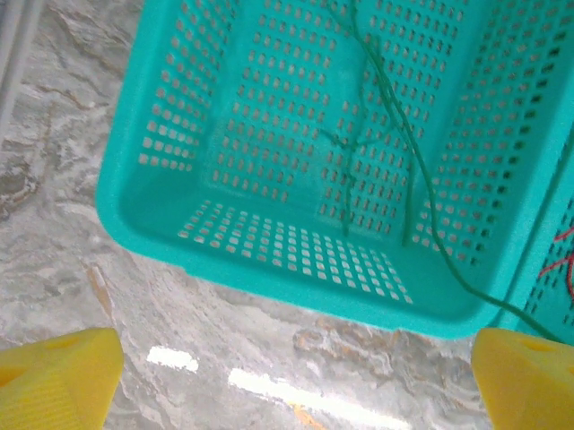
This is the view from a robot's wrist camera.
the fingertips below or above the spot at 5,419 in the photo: Above
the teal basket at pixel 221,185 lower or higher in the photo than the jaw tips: Higher
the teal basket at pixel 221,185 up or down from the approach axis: Down
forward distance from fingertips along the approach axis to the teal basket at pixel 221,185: 21.8 cm
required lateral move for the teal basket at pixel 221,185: Left
